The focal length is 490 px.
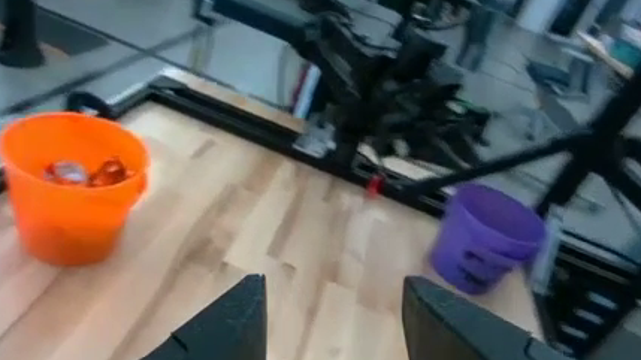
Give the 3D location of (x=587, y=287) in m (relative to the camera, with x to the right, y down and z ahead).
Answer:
(0.487, 0.198, 0.897)

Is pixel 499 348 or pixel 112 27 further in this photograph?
pixel 112 27

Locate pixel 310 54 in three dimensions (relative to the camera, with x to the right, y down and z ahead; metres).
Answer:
(-0.023, -0.243, 0.963)

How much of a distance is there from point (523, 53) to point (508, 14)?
48.7cm

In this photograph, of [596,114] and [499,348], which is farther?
[596,114]

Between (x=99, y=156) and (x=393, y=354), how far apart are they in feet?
1.366

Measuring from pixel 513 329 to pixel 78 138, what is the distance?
1.865 feet

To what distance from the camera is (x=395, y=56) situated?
2.499 feet

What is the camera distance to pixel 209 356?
0.216 feet

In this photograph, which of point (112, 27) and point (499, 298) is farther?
point (112, 27)

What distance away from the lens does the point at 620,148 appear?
2.955ft

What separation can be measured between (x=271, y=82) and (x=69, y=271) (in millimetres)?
3226

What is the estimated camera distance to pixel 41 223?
0.461m

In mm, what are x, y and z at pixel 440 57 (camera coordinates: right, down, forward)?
(171, -176, 722)

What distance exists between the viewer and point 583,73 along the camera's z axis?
185.73 inches

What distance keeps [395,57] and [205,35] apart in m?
0.728

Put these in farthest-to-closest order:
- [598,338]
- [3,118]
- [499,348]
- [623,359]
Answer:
[623,359]
[3,118]
[598,338]
[499,348]

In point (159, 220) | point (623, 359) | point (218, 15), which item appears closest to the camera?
point (159, 220)

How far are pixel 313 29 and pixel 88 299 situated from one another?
66.4 cm

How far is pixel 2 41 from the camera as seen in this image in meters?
2.465

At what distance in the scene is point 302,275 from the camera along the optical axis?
0.623 meters

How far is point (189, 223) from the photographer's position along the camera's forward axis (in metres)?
0.631

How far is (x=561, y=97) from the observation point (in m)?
4.751
